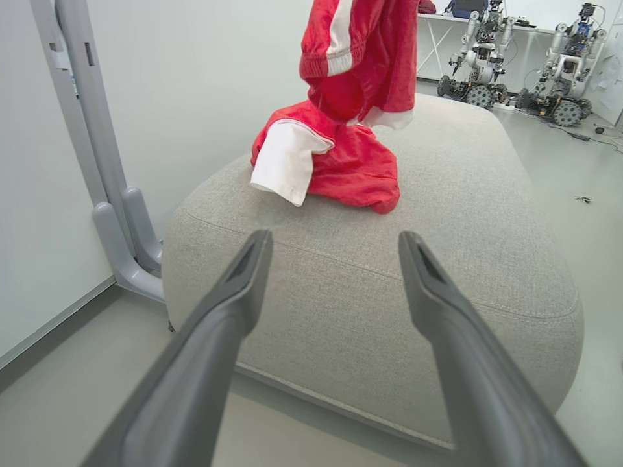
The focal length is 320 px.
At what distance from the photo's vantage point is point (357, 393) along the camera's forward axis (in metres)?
0.411

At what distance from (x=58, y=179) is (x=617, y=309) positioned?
129.2 centimetres

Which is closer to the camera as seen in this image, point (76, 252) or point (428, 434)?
point (428, 434)

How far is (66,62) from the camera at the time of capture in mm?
479

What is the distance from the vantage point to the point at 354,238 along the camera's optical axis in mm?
378

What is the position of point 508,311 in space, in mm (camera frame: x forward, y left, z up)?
(323, -208, -82)

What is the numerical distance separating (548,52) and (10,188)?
12.593 ft

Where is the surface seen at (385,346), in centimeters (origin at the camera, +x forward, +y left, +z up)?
(35.6, -8.4, -12.6)

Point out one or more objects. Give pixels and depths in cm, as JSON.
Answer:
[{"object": "seat", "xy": [463, 272], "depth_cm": 34.5}, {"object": "grey post", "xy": [96, 143], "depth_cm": 56.5}]

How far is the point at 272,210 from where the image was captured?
0.413 meters

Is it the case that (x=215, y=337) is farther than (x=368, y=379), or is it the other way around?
(x=368, y=379)

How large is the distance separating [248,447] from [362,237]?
37.9 cm

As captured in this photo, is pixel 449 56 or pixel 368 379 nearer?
pixel 368 379

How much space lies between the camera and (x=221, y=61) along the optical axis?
794 millimetres

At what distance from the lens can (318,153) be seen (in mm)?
411

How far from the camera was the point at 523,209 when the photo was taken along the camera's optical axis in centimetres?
45.3

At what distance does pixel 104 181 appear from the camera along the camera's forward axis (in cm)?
60.3

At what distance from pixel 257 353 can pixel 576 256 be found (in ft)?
3.543
